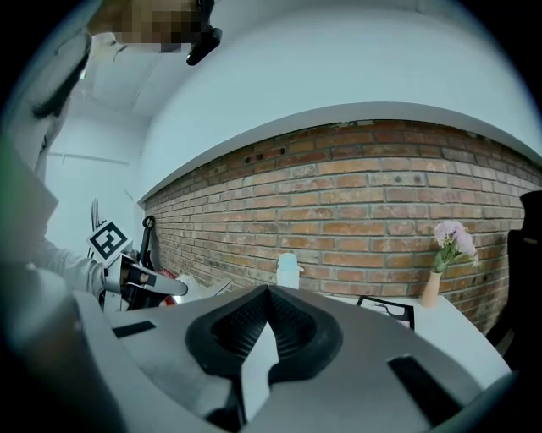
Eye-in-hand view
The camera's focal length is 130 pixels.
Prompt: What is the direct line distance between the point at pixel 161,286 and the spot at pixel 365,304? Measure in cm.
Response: 56.3 cm

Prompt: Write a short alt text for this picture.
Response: Wide-angle gripper view of a white table with a vase of flowers against a brick wall.

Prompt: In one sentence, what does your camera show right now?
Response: A fisheye view past a grey and black gripper shows a brick wall, a white table with pale purple flowers in a vase, a light-coloured bottle-like object, and another device with a black-and-white square marker on the left.

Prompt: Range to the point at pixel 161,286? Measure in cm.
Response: 15.4 cm

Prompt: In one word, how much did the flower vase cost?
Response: Unknown

